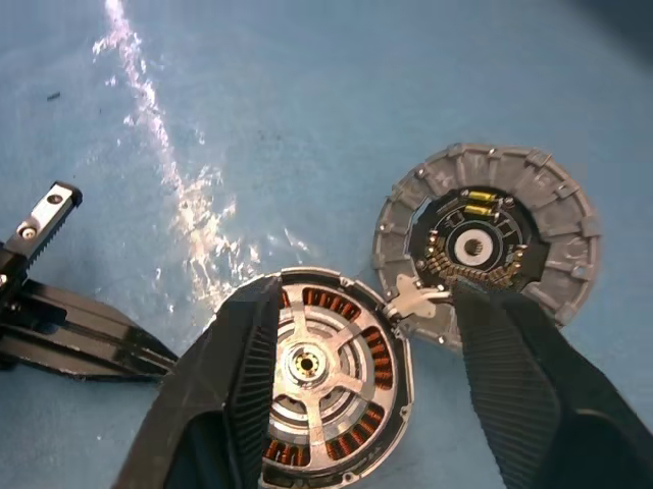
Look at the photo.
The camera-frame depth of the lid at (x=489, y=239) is 16.5 centimetres.
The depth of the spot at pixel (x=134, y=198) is 23.4 centimetres.
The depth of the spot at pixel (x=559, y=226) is 15.0 centimetres.
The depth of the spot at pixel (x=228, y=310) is 8.3 centimetres.
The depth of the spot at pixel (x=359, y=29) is 34.4 centimetres.
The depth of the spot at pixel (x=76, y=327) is 16.6 centimetres.
